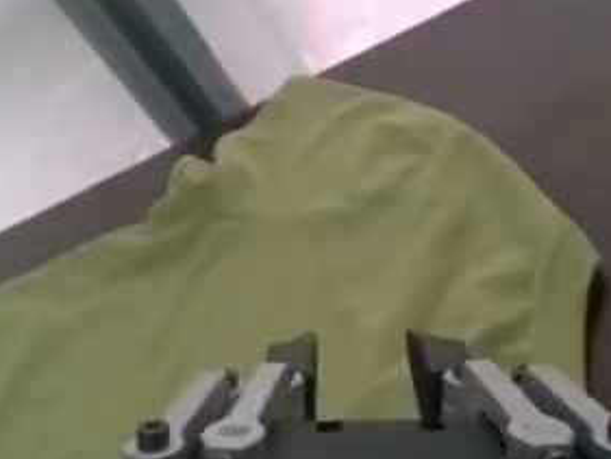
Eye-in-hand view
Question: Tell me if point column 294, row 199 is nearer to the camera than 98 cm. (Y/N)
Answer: Y

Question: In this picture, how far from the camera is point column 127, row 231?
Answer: 54.3 cm

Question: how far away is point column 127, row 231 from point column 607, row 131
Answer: 34.7 cm

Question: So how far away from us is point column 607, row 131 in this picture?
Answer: 34.8 cm

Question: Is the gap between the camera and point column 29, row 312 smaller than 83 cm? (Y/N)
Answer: Y

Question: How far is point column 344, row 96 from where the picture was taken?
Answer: 52.2 cm

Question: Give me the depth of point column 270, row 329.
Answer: 37.3 cm

